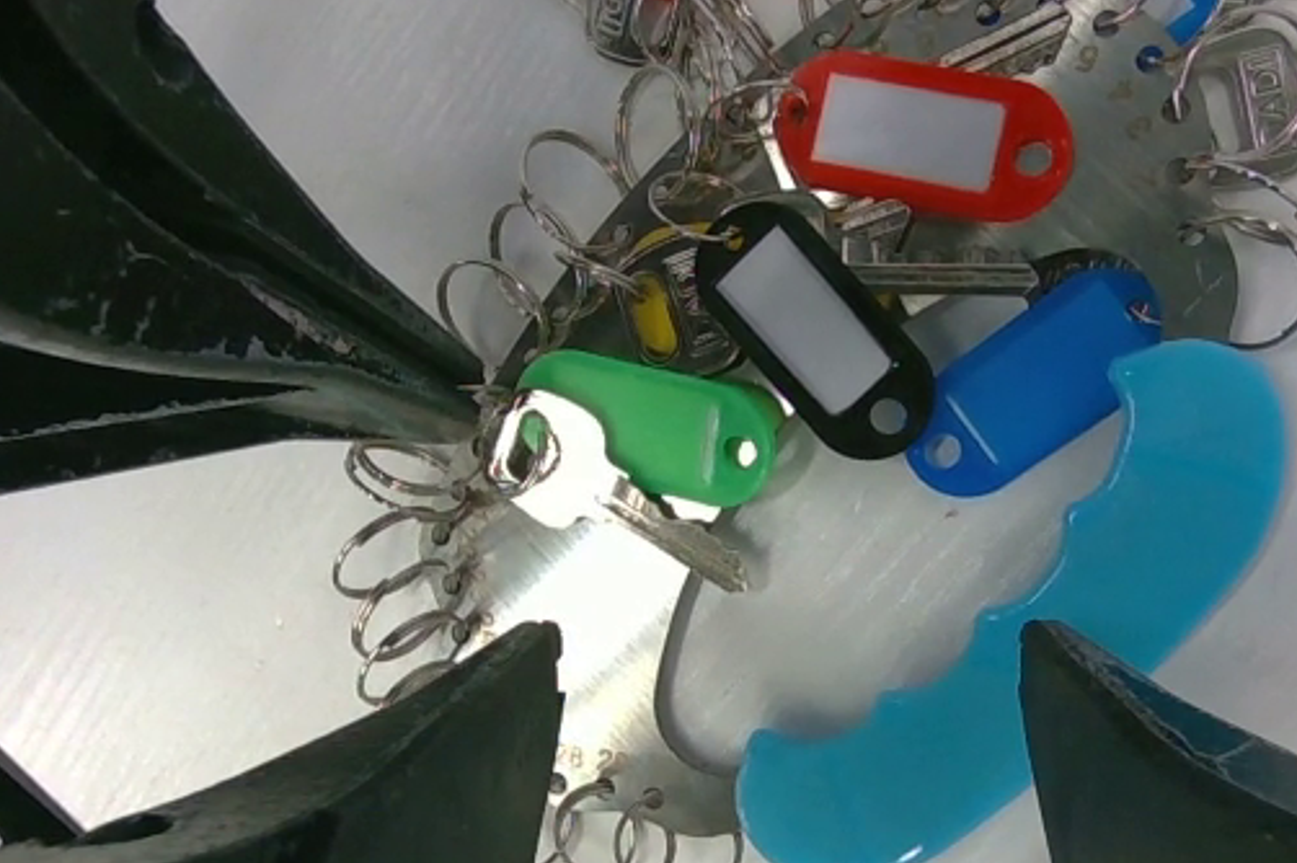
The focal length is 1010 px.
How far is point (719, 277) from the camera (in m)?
0.162
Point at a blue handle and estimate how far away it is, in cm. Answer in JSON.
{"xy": [864, 804], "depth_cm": 16.9}
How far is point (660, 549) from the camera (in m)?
0.178
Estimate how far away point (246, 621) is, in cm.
20.2
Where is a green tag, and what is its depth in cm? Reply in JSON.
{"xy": [691, 437], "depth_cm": 16.9}
